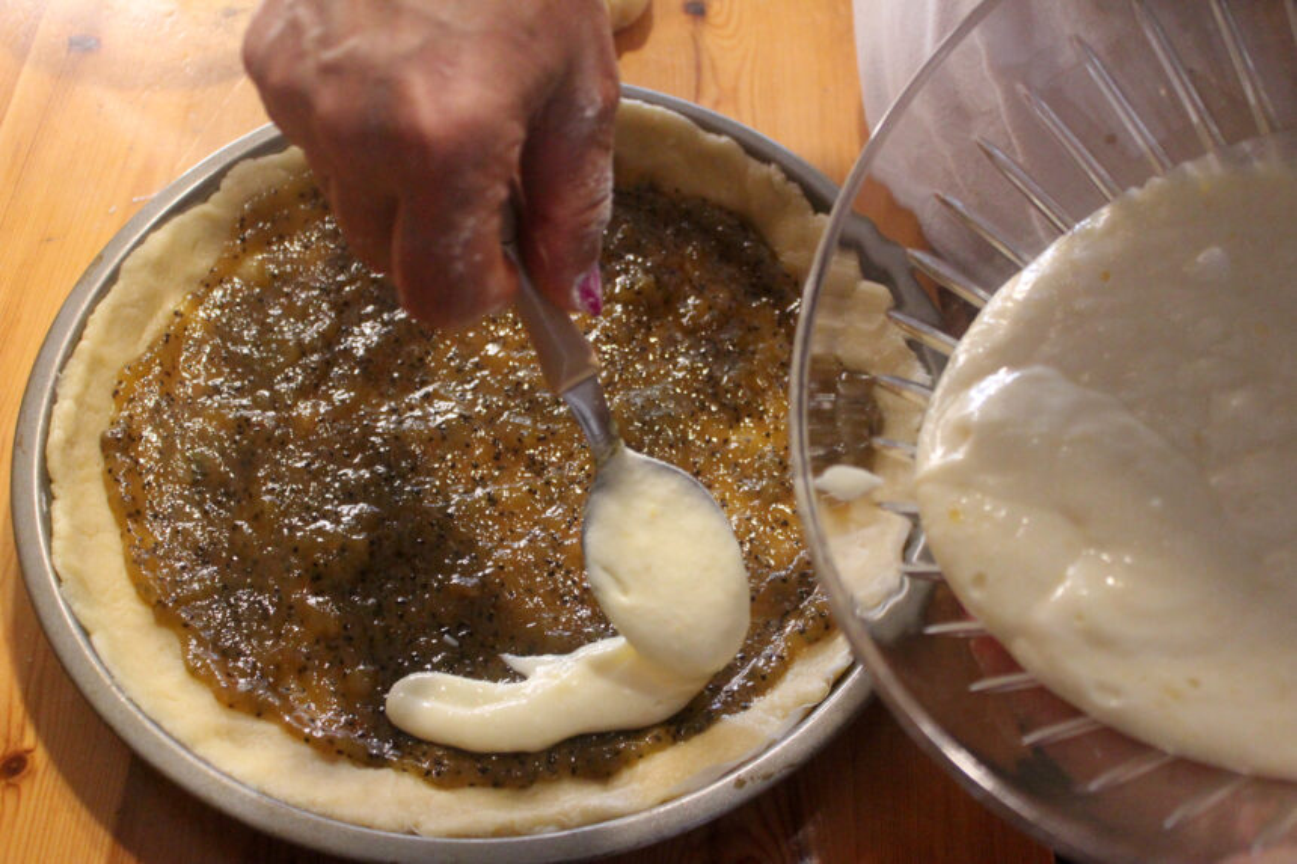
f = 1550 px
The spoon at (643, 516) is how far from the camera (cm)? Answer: 46.4 cm
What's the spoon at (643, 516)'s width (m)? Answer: 0.039 m
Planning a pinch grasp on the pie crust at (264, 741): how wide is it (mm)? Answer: 262 mm
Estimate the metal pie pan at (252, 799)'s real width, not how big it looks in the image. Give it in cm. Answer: 24.1 cm
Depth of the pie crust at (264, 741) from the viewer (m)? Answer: 0.462 m
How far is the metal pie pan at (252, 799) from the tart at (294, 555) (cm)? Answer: 8.5 cm
